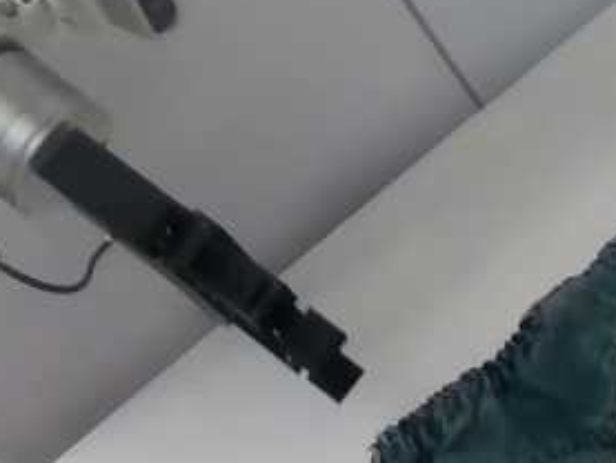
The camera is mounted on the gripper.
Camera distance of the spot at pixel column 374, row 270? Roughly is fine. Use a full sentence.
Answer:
The spot at pixel column 374, row 270 has a depth from the camera of 79 cm.
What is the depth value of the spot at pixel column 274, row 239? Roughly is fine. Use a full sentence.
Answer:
The z-distance from the camera to the spot at pixel column 274, row 239 is 91 cm.
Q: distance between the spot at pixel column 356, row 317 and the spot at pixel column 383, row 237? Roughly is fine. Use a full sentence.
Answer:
Measured point to point, the spot at pixel column 356, row 317 and the spot at pixel column 383, row 237 are 9 cm apart.
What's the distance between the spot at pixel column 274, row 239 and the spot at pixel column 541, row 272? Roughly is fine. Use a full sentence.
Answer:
The direct distance between the spot at pixel column 274, row 239 and the spot at pixel column 541, row 272 works out to 30 cm.
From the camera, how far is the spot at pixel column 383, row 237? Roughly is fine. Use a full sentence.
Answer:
The spot at pixel column 383, row 237 appears at a camera distance of 83 cm.
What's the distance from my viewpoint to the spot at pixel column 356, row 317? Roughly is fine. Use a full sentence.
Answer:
The spot at pixel column 356, row 317 appears at a camera distance of 75 cm.
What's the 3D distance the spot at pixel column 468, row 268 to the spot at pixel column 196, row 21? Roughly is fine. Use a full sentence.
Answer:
As the crow flies, the spot at pixel column 468, row 268 to the spot at pixel column 196, row 21 is 25 cm.
